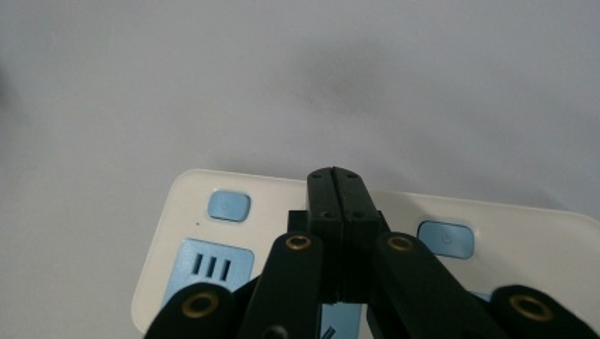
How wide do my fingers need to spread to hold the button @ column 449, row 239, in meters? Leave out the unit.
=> 0.011
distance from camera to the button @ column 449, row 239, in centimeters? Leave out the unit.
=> 10.5
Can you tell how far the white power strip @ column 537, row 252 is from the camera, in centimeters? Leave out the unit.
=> 9.8
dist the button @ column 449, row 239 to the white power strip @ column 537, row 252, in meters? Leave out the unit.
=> 0.026
